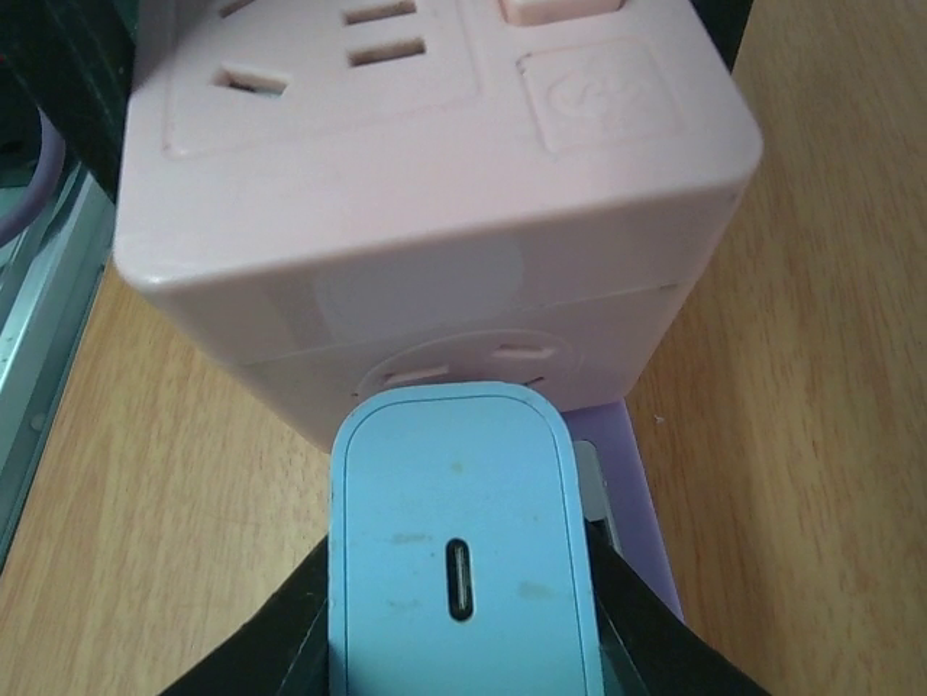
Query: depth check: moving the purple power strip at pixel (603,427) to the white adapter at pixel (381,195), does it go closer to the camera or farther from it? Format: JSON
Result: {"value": "closer"}
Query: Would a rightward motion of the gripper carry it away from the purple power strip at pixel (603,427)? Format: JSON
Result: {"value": false}
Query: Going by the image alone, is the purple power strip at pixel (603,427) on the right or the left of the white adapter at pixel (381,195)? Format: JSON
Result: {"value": "right"}
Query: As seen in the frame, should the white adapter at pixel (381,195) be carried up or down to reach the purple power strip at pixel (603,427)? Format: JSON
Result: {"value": "down"}
